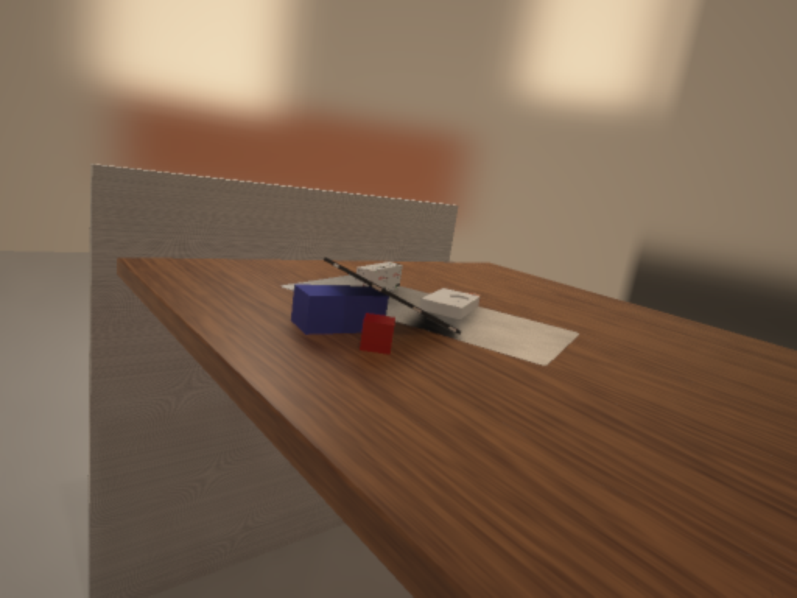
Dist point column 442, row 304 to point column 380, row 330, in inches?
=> 9 inches.
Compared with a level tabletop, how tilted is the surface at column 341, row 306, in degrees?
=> 90 deg.
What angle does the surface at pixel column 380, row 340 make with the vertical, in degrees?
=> 0 deg.
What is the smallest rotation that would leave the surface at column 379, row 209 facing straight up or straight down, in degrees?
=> 90 deg.
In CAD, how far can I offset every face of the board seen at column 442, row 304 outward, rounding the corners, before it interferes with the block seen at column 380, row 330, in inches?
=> 7 inches.
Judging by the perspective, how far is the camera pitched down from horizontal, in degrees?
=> 13 deg.
